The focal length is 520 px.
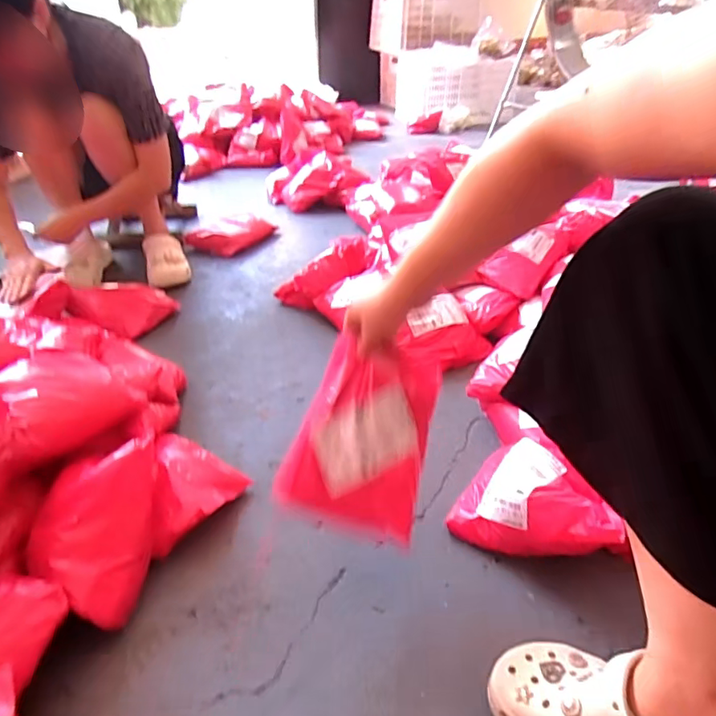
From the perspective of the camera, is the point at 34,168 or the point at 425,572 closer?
the point at 425,572

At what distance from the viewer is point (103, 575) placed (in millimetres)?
595

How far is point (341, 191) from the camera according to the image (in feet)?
6.011

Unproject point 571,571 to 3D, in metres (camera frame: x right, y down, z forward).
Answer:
(0.269, 0.269, 0.666)

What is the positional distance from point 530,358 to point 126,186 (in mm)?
1163

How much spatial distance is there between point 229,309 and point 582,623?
3.088 feet

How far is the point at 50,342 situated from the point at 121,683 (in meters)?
0.539

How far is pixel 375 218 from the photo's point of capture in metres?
1.564

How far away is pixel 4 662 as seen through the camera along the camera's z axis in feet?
1.642

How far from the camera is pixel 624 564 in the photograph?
0.668 meters

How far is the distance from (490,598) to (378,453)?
0.228 m

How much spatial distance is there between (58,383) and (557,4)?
8.194 feet

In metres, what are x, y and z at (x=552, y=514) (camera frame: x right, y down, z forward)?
(0.233, 0.188, 0.631)

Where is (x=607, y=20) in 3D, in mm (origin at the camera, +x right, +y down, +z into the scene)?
(1110, -1503, 2278)

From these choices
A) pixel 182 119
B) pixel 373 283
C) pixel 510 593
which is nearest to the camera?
pixel 510 593

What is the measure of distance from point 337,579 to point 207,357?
0.559 metres

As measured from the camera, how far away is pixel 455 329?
1.037 metres

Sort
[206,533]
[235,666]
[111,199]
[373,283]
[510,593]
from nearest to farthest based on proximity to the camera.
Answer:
1. [235,666]
2. [510,593]
3. [206,533]
4. [373,283]
5. [111,199]

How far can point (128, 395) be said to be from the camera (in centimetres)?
75.7

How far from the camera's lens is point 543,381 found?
45.7 cm

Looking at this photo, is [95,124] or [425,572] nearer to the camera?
[425,572]

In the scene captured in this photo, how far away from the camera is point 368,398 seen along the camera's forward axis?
0.616 meters
